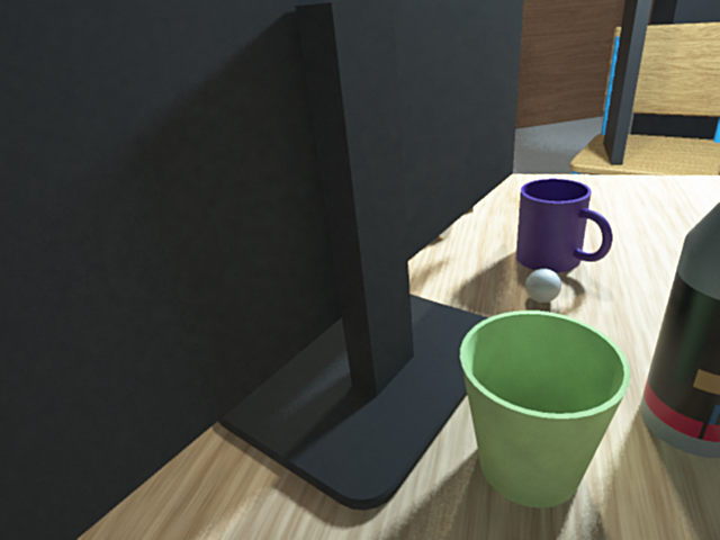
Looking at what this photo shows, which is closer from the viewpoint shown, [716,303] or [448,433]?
[716,303]

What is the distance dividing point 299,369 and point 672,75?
1.941m

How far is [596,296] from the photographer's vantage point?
18.67 inches

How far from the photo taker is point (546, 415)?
0.239m

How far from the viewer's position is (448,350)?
0.413 metres

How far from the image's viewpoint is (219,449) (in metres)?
0.359

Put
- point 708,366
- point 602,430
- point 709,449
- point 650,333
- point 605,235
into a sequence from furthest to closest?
point 605,235, point 650,333, point 709,449, point 708,366, point 602,430

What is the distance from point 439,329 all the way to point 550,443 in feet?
0.636

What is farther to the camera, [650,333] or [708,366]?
[650,333]

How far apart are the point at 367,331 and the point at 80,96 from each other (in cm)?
22.4

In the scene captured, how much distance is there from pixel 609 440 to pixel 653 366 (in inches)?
2.32

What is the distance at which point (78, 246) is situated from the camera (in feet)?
0.641

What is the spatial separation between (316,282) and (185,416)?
4.55 inches

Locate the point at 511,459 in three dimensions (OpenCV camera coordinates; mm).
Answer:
(86, 107, 273)

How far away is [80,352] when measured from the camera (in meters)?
0.206

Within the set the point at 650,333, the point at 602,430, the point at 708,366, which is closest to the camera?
the point at 602,430

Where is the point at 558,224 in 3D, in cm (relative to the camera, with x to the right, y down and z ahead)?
(20.2, -4.6, 48.9)

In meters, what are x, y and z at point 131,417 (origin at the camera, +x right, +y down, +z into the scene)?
(-0.111, 0.072, 0.234)

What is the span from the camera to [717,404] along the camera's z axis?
0.953 feet

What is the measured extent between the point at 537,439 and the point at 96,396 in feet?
0.709

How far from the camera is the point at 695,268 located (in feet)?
0.888

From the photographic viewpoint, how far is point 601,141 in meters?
1.884
